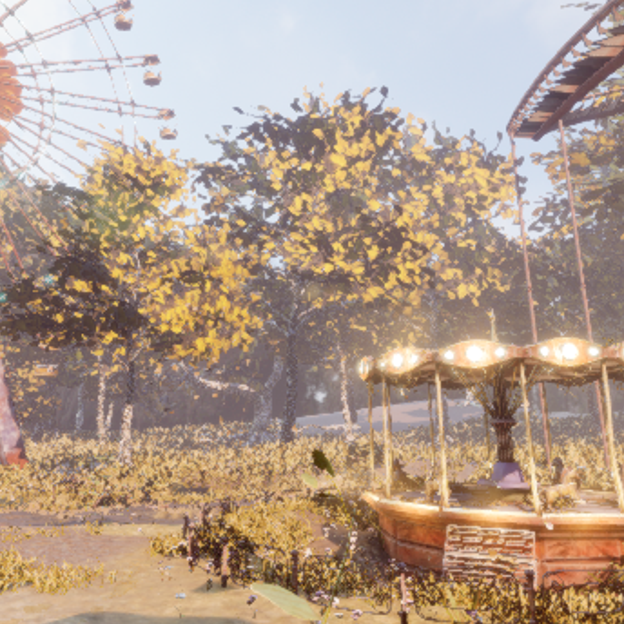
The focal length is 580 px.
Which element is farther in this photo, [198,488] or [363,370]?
[198,488]

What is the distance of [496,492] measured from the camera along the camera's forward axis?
16587 millimetres

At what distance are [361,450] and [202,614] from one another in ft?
87.2

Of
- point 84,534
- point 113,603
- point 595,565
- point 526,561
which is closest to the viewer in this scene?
point 113,603

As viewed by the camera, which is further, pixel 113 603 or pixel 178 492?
pixel 178 492

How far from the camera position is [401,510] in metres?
14.6

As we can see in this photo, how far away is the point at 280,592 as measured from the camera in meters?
3.73

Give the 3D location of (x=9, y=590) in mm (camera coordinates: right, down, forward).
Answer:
(-6026, 5474, 11477)

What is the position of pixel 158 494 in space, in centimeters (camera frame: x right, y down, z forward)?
(-827, 957, 3108)

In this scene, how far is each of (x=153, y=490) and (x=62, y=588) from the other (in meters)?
19.5

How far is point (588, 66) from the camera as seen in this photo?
672 inches

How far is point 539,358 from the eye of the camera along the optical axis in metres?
13.6

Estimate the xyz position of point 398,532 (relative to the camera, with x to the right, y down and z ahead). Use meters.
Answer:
(2.11, 5.50, 15.29)

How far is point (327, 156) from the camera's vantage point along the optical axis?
4675 centimetres

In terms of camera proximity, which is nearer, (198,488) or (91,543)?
(91,543)

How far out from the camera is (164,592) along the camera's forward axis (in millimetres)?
11812

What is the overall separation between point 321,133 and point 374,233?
8889 millimetres

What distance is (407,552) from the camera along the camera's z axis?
49.2 ft

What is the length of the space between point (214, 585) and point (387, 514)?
5078mm

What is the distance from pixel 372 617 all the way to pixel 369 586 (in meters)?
1.91

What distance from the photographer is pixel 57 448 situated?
5501cm

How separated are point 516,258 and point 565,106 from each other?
4291cm

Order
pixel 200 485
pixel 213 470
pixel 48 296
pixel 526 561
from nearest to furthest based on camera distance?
1. pixel 526 561
2. pixel 48 296
3. pixel 200 485
4. pixel 213 470
